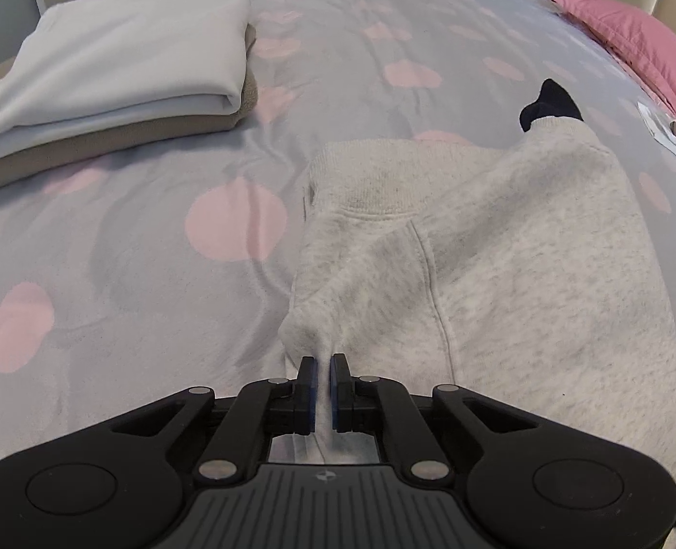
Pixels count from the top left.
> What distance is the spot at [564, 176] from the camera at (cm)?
The camera is 16.4 centimetres from the spot at [564, 176].
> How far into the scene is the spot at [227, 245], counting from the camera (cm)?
I'd say 21.8 centimetres.
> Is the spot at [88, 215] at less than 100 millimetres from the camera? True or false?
false
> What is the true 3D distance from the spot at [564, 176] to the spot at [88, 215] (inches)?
They're about 12.4 inches apart.
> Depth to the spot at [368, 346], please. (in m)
The depth is 0.149 metres.
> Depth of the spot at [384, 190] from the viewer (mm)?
Depth: 184 millimetres.
